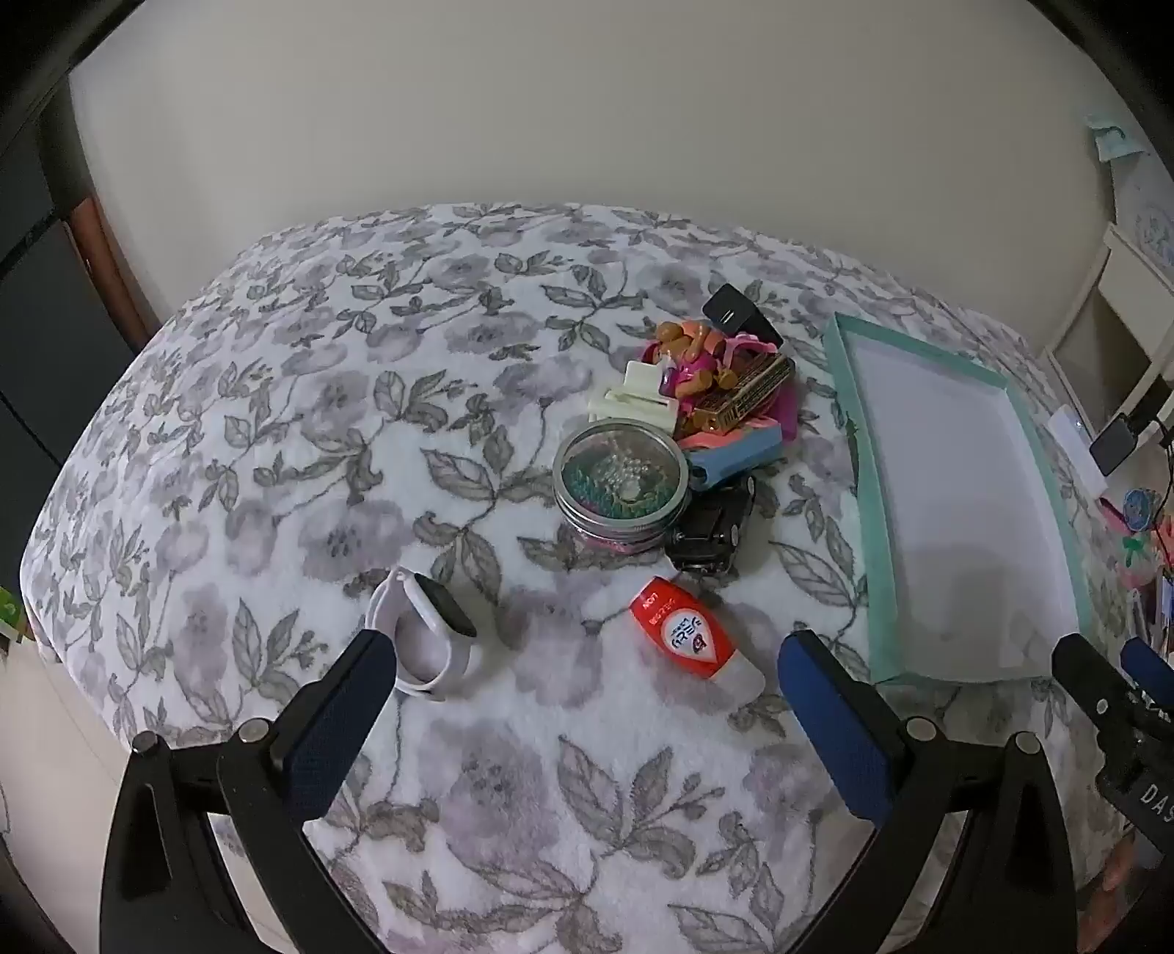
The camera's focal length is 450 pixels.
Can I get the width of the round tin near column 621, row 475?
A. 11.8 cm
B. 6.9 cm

B

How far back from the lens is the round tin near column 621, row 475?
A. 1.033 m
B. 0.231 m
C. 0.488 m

B

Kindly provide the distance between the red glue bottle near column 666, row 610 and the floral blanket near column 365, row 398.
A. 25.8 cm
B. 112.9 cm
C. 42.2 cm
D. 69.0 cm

A

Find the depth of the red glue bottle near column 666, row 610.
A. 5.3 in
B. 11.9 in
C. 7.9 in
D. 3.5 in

C

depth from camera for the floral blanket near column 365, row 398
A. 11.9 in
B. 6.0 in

A

